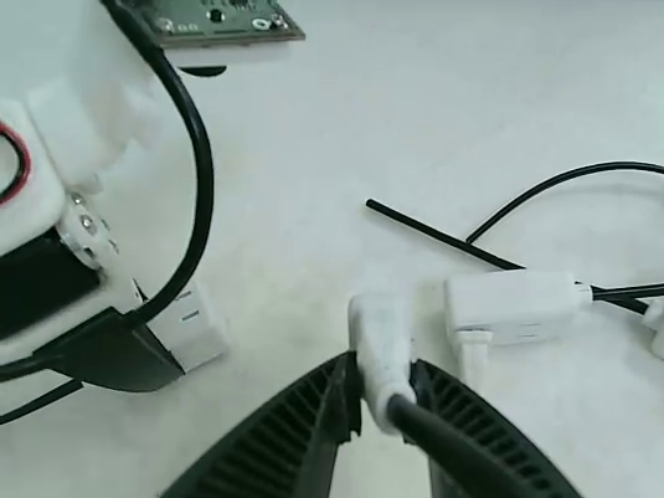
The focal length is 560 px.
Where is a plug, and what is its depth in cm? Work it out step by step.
Pixel: (377, 329)
Opposite edges: (358, 364), (410, 363)
Apparent size = sqrt((410 - 358)^2 + (364 - 363)^2) = 52 px
Physical size ≈ 1.2 cm
Depth = focal length * physical size / apparent size = 560 * 1.2 / 52 = 12.9 cm
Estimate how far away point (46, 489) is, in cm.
21.2
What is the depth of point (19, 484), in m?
0.214
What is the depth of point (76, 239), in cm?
13.8
